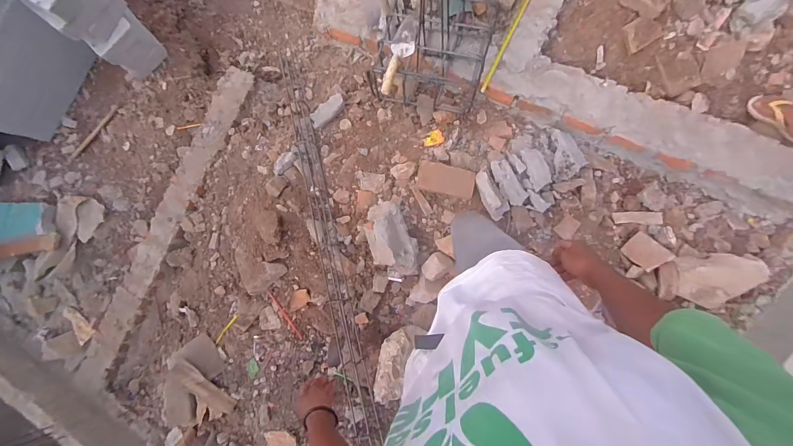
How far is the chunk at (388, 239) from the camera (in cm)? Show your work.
Edges: (381, 202), (401, 277)
True span ~ 29.9 cm
Span in pixels = sqrt((401 - 381)**2 + (277 - 202)**2) = 78 px
Focal length ~ 330 px
Distance = focal length * true span / span in pixels = 330 * 29.9 / 78 = 126.5 cm
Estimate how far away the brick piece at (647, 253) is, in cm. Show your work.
Edges: (632, 236), (668, 262)
True span ~ 16.0 cm
Span in pixels = sqrt((668 - 632)**2 + (262 - 236)**2) = 44 px
Distance = focal length * true span / span in pixels = 330 * 16.0 / 44 = 120.0 cm
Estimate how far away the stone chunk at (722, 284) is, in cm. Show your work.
Edges: (677, 282), (769, 278)
True span ~ 31.8 cm
Span in pixels = sqrt((769 - 677)**2 + (282 - 278)**2) = 92 px
Distance = focal length * true span / span in pixels = 330 * 31.8 / 92 = 114.1 cm
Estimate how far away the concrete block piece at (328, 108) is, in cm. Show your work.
Edges: (312, 122), (343, 98)
True span ~ 15.9 cm
Span in pixels = sqrt((343 - 312)**2 + (122 - 98)**2) = 39 px
Distance = focal length * true span / span in pixels = 330 * 15.9 / 39 = 134.5 cm
